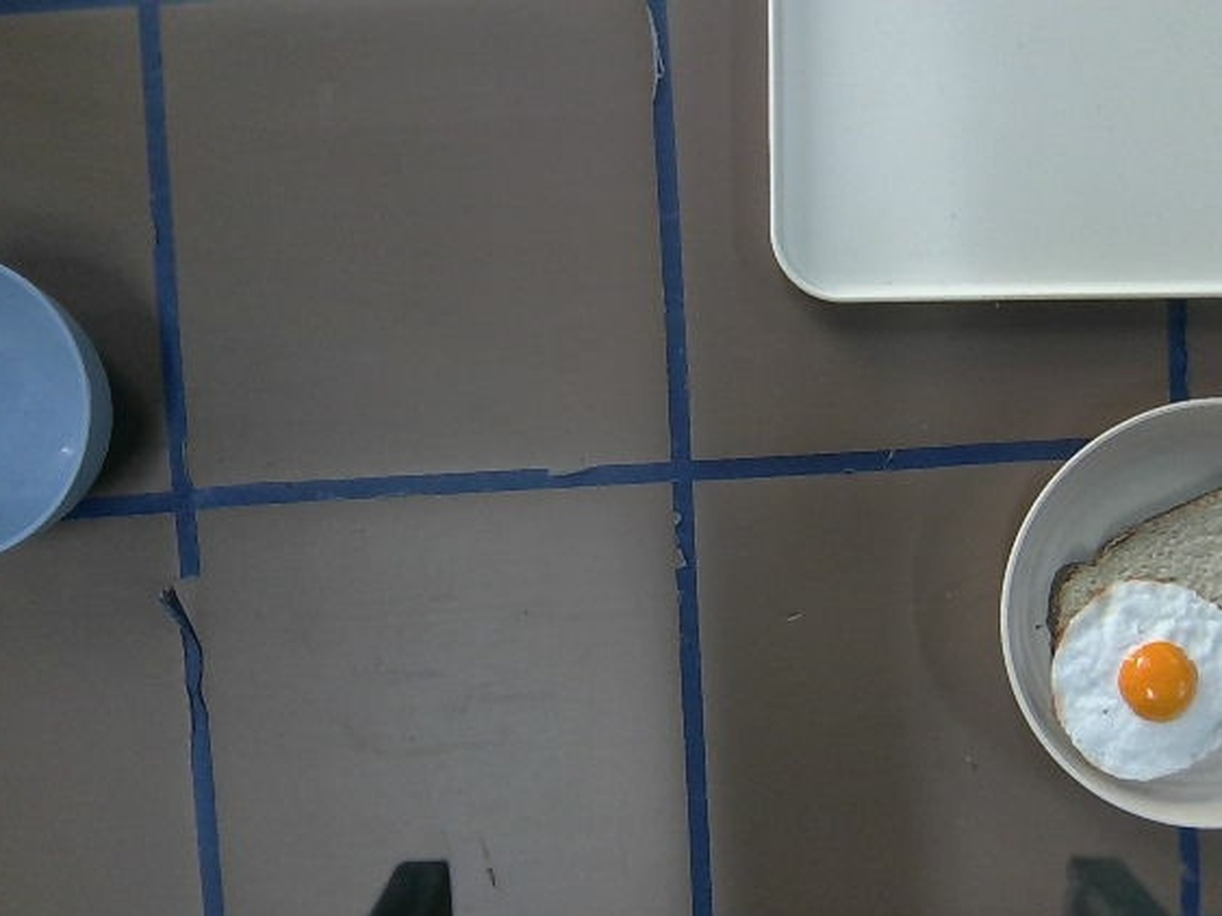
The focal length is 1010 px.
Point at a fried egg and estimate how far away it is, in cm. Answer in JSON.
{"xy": [1151, 663], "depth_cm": 45.6}
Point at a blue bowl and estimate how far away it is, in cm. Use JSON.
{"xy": [42, 400], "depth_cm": 47.9}
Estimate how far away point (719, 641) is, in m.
0.491
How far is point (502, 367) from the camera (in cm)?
48.5
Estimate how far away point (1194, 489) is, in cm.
48.3
